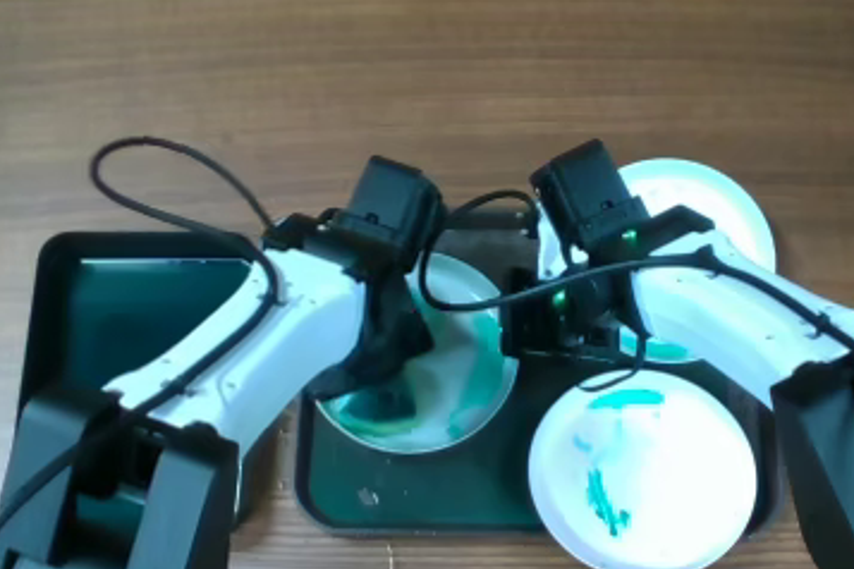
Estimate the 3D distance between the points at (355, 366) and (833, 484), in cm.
39.5
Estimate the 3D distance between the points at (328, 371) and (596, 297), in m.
0.227
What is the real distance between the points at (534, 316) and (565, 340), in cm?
3.2
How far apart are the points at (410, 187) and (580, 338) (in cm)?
18.8
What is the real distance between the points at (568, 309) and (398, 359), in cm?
13.3
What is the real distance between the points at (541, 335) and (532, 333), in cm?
0.8
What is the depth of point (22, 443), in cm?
47.1
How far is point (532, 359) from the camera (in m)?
0.859
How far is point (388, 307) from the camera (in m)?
0.672
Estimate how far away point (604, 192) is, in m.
0.750
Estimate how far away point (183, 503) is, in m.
0.462
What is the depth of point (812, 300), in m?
0.573
